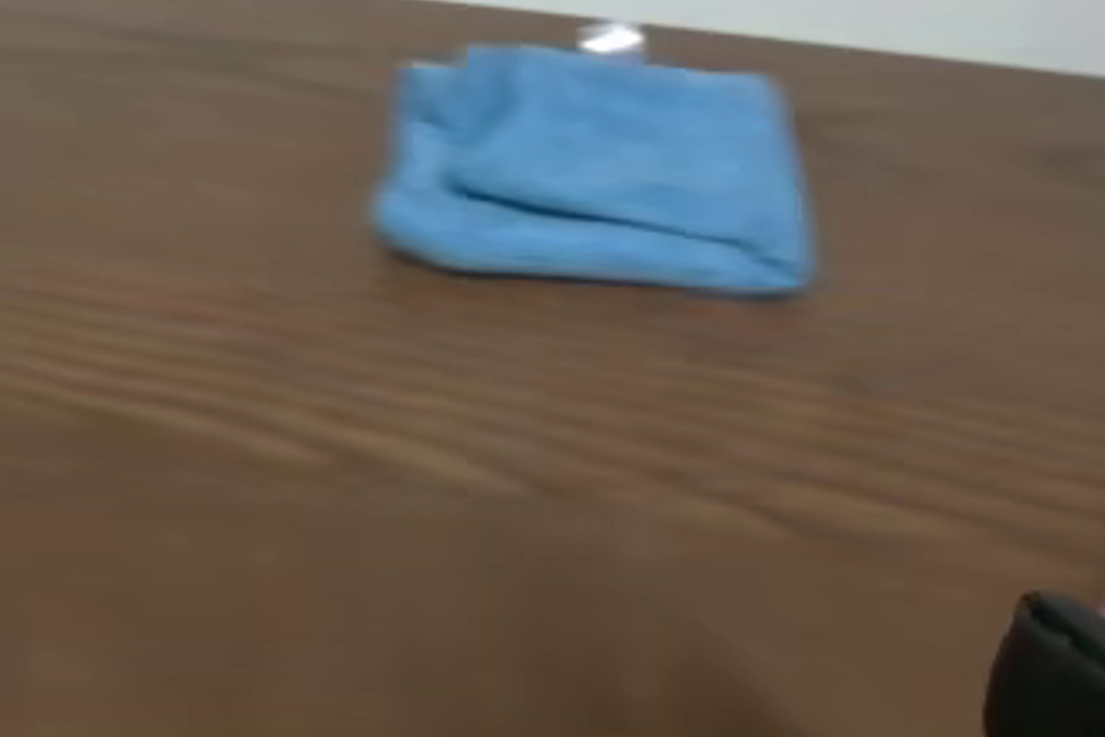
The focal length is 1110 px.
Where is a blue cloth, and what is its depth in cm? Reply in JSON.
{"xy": [591, 165], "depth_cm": 42.2}
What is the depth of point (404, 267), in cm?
41.4
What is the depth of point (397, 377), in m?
0.362
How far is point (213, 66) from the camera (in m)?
0.553
